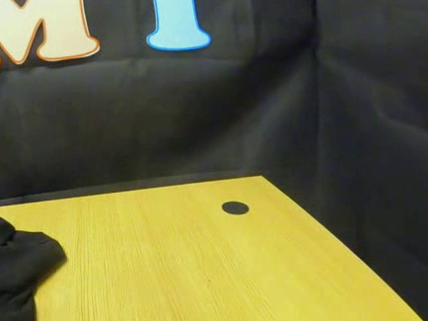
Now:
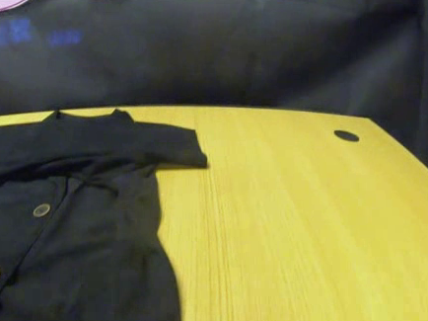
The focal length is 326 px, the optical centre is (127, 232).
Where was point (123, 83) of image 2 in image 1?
[9, 174]
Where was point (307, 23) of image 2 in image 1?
[191, 82]
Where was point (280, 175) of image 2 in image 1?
[162, 281]
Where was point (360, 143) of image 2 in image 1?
[249, 214]
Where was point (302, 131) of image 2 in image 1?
[187, 211]
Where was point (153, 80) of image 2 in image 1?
[38, 168]
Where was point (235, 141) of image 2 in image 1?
[116, 241]
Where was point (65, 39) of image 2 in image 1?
out of view
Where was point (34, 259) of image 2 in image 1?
out of view
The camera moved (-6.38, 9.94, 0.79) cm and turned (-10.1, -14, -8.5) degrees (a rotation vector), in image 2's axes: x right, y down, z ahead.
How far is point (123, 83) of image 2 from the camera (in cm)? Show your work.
Same point in image 1: (9, 174)
Lens distortion: too large to triangulate
Depth ≈ 76.0 cm
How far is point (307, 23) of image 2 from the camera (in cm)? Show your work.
Same point in image 1: (191, 82)
Lens distortion: too large to triangulate
Depth ≈ 56.0 cm
